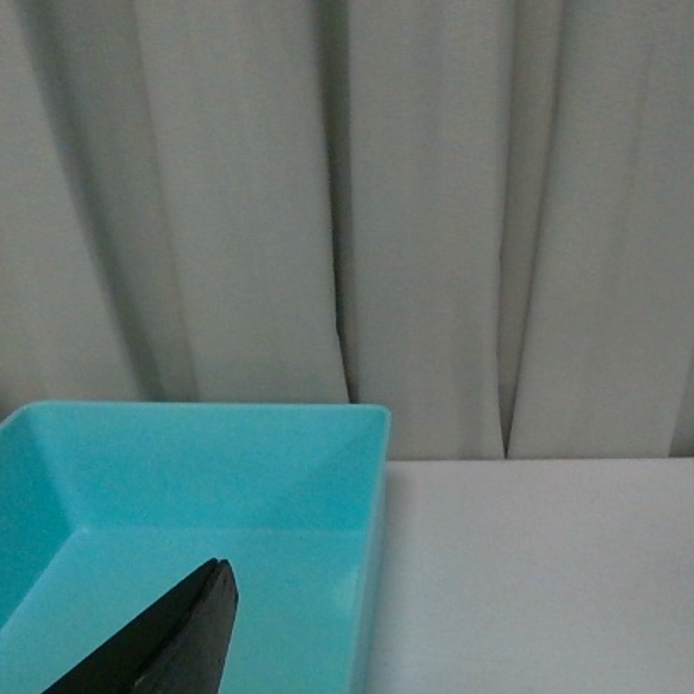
(1) Distance of the blue box located at (113, 493) from the lens (millimeters)?
Solution: 469 mm
(2) The blue box located at (113, 493): left or right of the hand?
Solution: left
